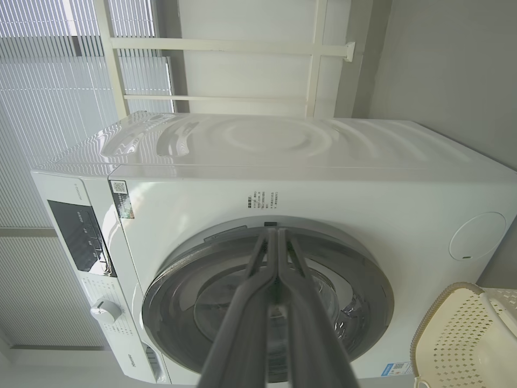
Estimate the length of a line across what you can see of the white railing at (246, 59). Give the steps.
Physical size: about 90.4 cm
Edges: (105, 59), (351, 59)
Size in pixels = 351 - 105 = 246 px
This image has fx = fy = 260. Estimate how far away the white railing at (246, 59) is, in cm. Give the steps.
Distance = focal length * physical size / size in pixels = 260 * 90.4 / 246 = 95.5 cm
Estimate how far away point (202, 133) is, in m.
0.535
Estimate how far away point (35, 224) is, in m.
1.358
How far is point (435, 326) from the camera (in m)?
0.518
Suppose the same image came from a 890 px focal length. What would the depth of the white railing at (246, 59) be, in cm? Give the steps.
Distance = focal length * physical size / size in pixels = 890 * 90.4 / 246 = 327.1 cm
